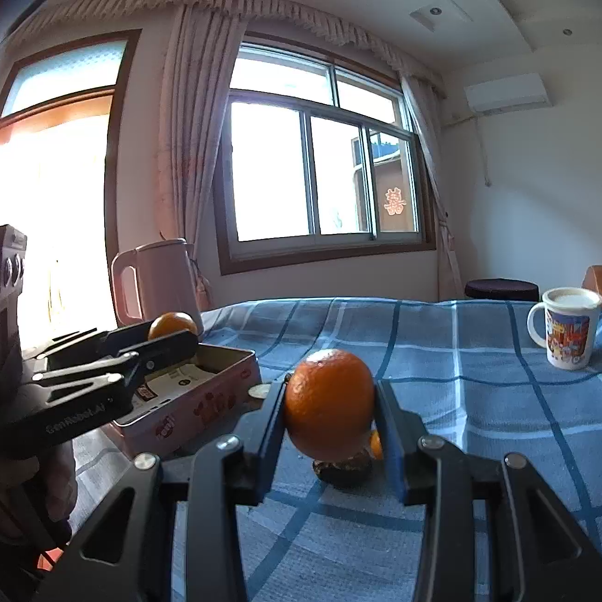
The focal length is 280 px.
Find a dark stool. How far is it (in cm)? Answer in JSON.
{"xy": [499, 289], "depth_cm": 179.6}
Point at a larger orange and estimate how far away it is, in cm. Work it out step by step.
Location: (330, 393)
Edges: (284, 405), (373, 405)
Size in pixels = 373 - 284 = 89 px
Physical size ~ 3.4 cm
Distance = focal length * physical size / size in pixels = 280 * 3.4 / 89 = 10.7 cm
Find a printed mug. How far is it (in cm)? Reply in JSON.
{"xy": [572, 310], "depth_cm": 26.0}
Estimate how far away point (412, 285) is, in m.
2.253
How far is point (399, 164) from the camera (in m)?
2.189
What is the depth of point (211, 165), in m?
1.069
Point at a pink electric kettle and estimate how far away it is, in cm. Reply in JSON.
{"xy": [163, 270], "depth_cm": 50.5}
